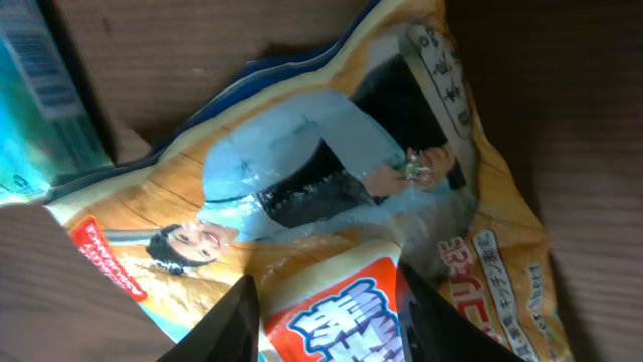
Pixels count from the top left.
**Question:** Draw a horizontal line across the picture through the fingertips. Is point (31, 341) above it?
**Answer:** no

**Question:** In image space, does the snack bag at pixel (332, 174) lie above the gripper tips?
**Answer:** yes

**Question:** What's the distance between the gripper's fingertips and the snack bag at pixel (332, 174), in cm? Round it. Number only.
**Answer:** 4

